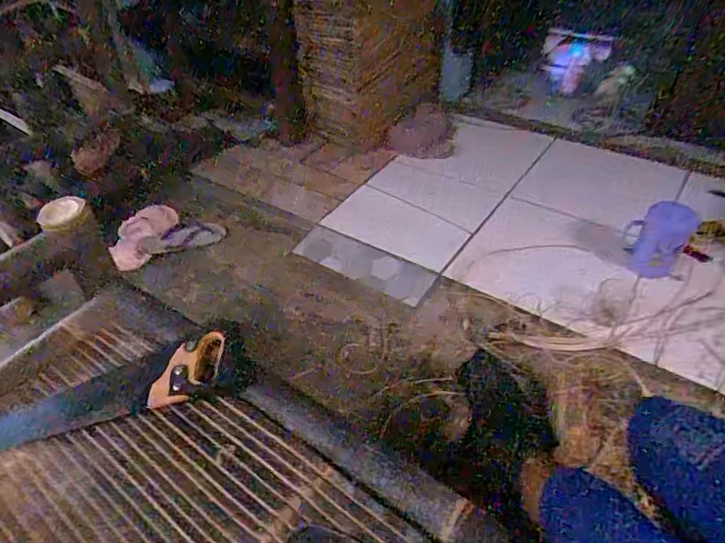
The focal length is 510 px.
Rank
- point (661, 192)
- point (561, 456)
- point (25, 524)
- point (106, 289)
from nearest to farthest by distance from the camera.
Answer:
1. point (25, 524)
2. point (106, 289)
3. point (561, 456)
4. point (661, 192)

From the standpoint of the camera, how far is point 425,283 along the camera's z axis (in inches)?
46.82

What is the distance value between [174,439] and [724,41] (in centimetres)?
81.7

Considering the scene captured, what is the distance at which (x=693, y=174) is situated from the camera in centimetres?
124.1

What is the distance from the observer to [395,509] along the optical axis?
593 mm

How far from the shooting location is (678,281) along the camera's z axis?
115.4cm

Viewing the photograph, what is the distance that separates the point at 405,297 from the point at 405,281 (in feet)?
0.144

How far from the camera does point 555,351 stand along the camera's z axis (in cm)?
104.5

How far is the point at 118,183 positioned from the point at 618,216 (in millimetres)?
1210

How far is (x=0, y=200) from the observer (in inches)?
46.14

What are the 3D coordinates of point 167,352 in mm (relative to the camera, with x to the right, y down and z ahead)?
(-293, 122, 736)

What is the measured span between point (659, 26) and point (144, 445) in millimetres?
763

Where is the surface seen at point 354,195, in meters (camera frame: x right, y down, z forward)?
(-0.025, -0.208, 1.385)

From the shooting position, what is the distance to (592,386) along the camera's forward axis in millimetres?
1005

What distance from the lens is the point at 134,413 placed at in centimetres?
67.7

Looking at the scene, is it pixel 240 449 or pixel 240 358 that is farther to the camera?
pixel 240 358

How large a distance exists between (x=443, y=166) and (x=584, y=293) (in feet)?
1.535

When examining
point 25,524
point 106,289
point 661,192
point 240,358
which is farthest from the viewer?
point 661,192

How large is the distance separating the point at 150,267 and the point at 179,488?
810 millimetres

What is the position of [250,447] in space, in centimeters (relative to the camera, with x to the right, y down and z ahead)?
(-14.6, 22.8, 64.1)

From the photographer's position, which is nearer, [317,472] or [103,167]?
[317,472]

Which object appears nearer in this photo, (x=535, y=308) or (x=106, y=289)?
(x=106, y=289)

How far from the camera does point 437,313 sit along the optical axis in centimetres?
113.6
